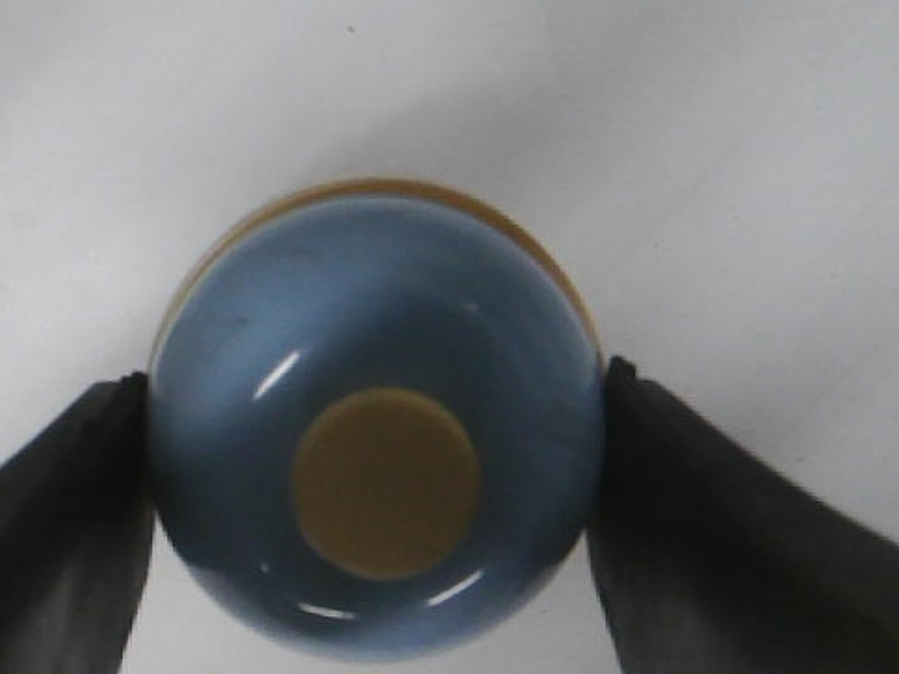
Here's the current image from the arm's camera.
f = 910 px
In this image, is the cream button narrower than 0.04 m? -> yes
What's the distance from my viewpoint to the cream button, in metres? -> 0.093 m
